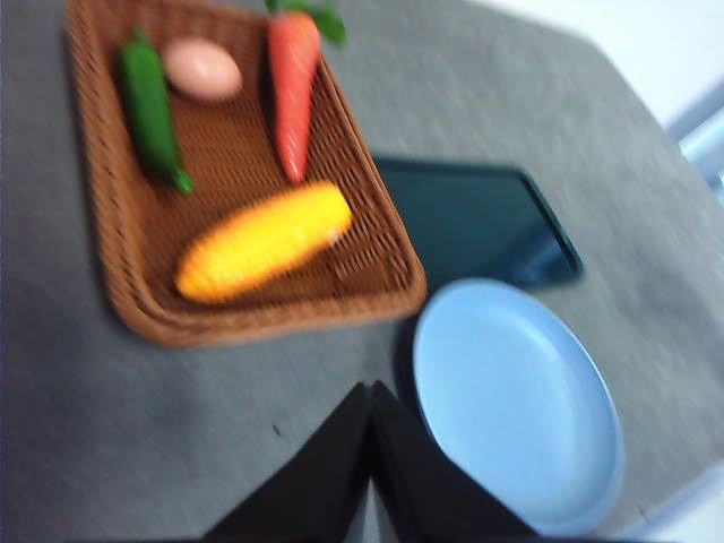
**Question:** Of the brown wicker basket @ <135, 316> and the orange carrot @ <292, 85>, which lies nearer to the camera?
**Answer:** the brown wicker basket

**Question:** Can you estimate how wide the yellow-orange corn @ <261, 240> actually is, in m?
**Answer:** approximately 0.049m

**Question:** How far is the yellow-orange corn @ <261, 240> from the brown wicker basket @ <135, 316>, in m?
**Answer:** approximately 0.094m

